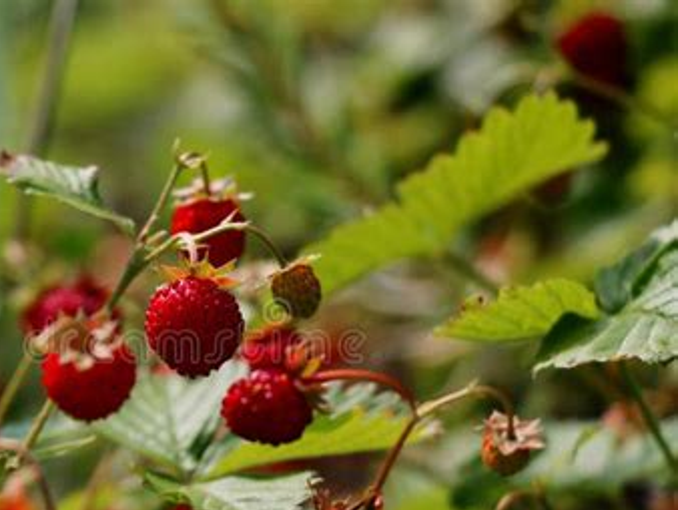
Operator: Exceeds 2.3 centimeters in width: the ripe red strawberry at (193,326)? True or false?
Robot: false
Operator: Exceeds 3 centimeters in width: the wild strawberry at (87,366)? True or false?
Robot: false
Operator: From where the camera stands, is the wild strawberry at (87,366) or the green leaf at (462,189) closer?
Robot: the wild strawberry
